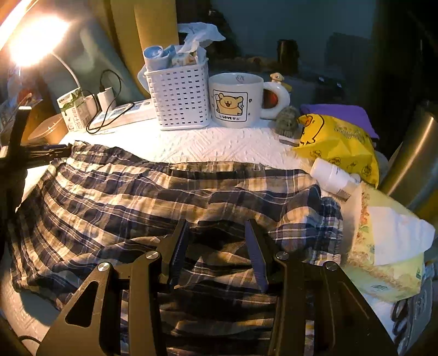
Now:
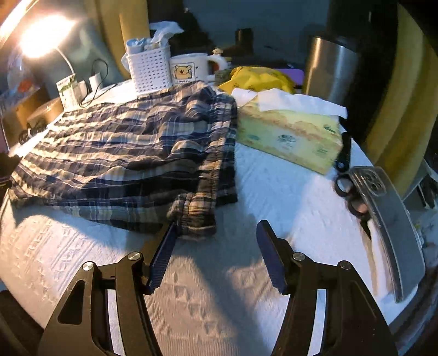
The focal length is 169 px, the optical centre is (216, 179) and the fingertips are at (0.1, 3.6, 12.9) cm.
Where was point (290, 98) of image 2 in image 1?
[401, 231]
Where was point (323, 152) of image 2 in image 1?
[402, 296]
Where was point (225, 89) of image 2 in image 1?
[301, 154]
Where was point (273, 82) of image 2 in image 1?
[365, 158]
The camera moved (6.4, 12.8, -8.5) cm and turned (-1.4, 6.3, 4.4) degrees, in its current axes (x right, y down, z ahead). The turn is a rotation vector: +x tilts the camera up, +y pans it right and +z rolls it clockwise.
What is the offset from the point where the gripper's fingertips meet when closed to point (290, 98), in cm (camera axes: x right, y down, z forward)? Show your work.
Same point in image 1: (401, 231)
Lens distortion: too large to triangulate
Depth ≈ 17.2 cm
Right of the camera ≈ 8.8 cm
Down from the camera ≈ -9.7 cm
Offset = (right, down, depth) - fingertips = (8.8, -9.7, 17.2) - (0.1, 3.6, 12.9) = (8.7, -13.3, 4.3) cm
Would closing now pinch that exact spot? no
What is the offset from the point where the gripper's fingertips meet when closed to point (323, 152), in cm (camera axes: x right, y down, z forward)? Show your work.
Same point in image 1: (402, 296)
Lens distortion: too large to triangulate
Depth ≈ 15.8 cm
Right of the camera ≈ 11.8 cm
Down from the camera ≈ -3.0 cm
Offset = (right, down, depth) - fingertips = (11.8, -3.0, 15.8) - (0.1, 3.6, 12.9) = (11.7, -6.6, 2.9) cm
Would closing now pinch that exact spot? no
